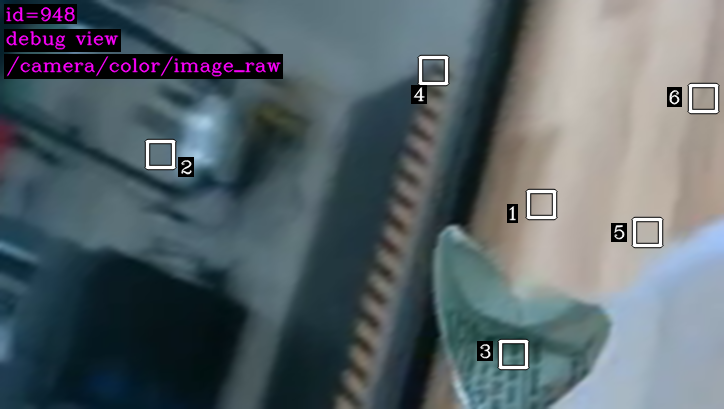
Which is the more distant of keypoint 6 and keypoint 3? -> keypoint 6
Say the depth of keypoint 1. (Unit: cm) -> 42.4 cm
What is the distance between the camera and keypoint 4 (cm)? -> 248.7 cm
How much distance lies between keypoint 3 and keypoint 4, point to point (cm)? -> 242.3 cm
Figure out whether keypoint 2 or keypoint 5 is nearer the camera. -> keypoint 5
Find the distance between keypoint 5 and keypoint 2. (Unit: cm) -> 345.1 cm
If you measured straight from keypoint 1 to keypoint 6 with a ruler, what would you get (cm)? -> 9.1 cm
